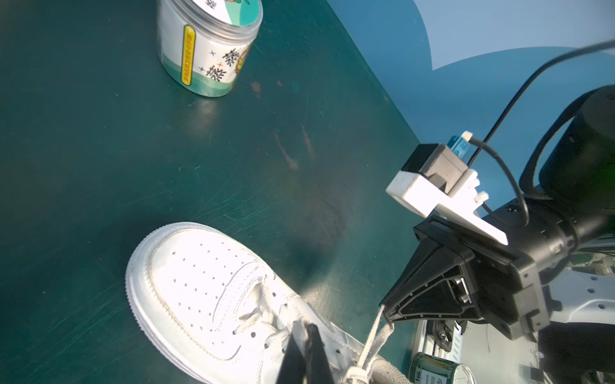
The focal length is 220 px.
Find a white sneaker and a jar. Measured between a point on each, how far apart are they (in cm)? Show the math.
White sneaker: at (216, 311), depth ~ 15.2 cm
Jar: at (208, 31), depth ~ 16.9 cm
Gap in the image plane ~ 19.7 cm
Depth gap = 16.9 - 15.2 = 1.7 cm
Total distance = sqrt(gap in the image plane**2 + depth gap**2) = sqrt(19.7**2 + 1.7**2) = 19.8 cm
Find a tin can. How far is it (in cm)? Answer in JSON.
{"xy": [432, 370], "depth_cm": 31.1}
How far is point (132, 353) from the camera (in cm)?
16.4
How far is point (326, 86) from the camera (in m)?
0.357
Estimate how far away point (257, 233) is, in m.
0.239
